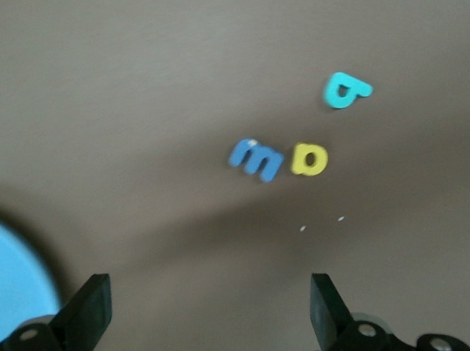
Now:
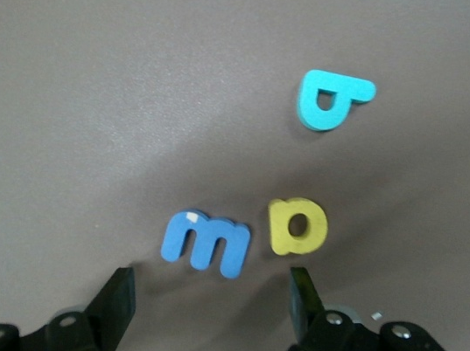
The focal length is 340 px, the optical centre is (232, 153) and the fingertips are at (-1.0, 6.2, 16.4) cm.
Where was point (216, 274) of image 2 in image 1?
[257, 178]
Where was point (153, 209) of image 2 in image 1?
[228, 135]
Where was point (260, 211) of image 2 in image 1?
[290, 147]
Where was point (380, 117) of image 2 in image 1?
[371, 107]
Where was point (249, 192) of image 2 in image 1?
[286, 135]
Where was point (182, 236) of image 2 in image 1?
[243, 153]
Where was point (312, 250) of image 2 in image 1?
[315, 174]
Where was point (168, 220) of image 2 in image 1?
[236, 142]
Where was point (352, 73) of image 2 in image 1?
[360, 78]
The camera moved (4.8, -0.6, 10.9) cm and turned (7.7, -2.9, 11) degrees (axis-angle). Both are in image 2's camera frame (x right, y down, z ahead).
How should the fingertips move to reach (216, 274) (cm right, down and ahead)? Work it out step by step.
In image 1: (257, 178)
Lens distortion: small
Corrected for the turn = (257, 178) rotated by (-7.7, 2.9, -11) degrees = (284, 218)
Parallax in x = 284 - 216 = 68 px
Pixels from centre = 284 - 232 = 52 px
Depth = (focal length * move right - pixels from centre * move ahead) / parallax = (340 * 4.8 - 52 * 10.9) / 68 = (1632 - 566.8) / 68 = 1065.2 / 68 = 15.7 cm
Right of the camera = (x - centre x) * depth / focal length = (216 - 232) * 15.7 / 340 = -0.7 cm
Down from the camera = (y - centre y) * depth / focal length = (274 - 153) * 15.7 / 340 = 5.6 cm
Offset = (right, down, depth) - fingertips = (-0.7, 5.6, 15.7) - (-1.0, 6.2, 16.4) = (0.3, -0.6, -0.7) cm
Between the fingers? yes
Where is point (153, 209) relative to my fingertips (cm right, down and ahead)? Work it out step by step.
In image 1: (228, 135)
Lens distortion: small
Corrected for the turn = (228, 135) rotated by (-7.7, 2.9, -11) degrees = (246, 180)
Parallax in x = 246 - 153 = 93 px
Pixels from centre = 246 - 232 = 14 px
Depth = (focal length * move right - pixels from centre * move ahead) / parallax = (340 * 4.8 - 14 * 10.9) / 93 = (1632 - 152.6) / 93 = 1479.4 / 93 = 15.9 cm
Right of the camera = (x - centre x) * depth / focal length = (153 - 232) * 15.9 / 340 = -3.7 cm
Down from the camera = (y - centre y) * depth / focal length = (209 - 153) * 15.9 / 340 = 2.6 cm
Offset = (right, down, depth) - fingertips = (-3.7, 2.6, 15.9) - (-1.0, 6.2, 16.4) = (-2.7, -3.6, -0.5) cm
Between the fingers? no
